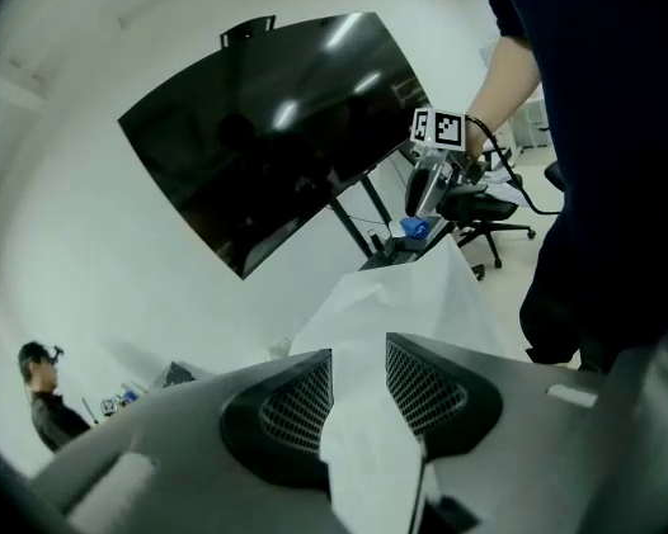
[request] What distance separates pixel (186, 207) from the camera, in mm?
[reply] 507 millimetres.
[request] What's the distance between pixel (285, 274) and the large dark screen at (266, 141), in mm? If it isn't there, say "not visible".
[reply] 755 millimetres.
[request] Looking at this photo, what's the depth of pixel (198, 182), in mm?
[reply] 501 millimetres.
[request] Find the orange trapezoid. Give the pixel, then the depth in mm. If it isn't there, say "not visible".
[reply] not visible
